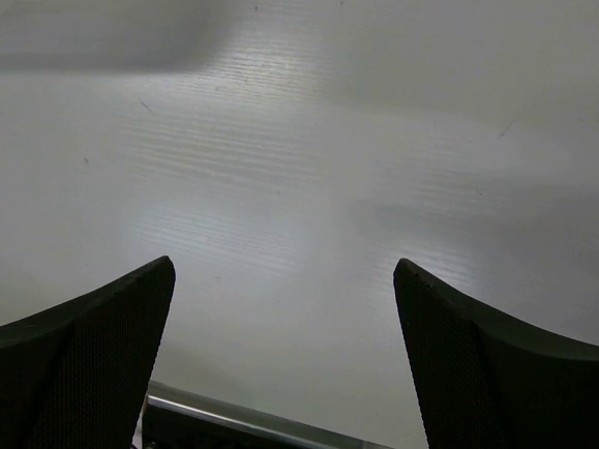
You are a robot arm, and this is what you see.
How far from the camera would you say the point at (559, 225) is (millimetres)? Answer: 256
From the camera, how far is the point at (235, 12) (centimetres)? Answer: 26.0
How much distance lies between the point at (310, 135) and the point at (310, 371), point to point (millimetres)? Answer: 190
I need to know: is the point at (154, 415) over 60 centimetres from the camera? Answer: no
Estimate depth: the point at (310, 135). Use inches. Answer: 10.8
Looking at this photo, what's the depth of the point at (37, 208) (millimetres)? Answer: 343
